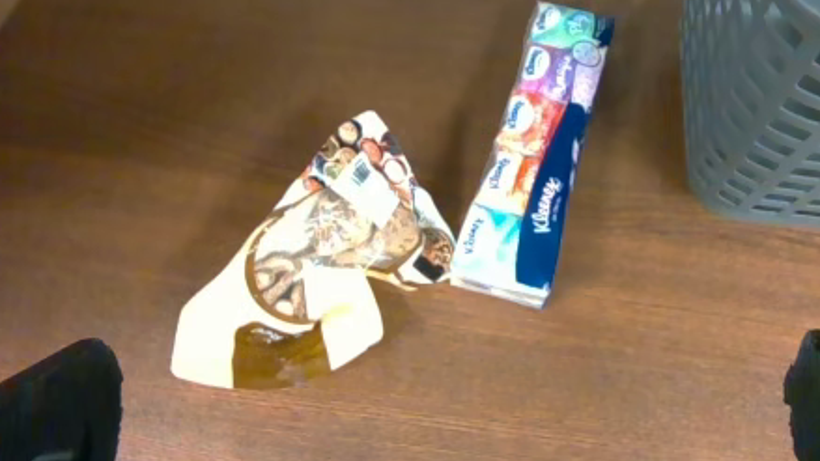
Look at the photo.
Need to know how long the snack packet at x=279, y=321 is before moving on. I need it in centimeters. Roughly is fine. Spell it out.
Nineteen centimetres.

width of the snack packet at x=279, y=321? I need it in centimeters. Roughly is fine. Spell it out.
Twelve centimetres.

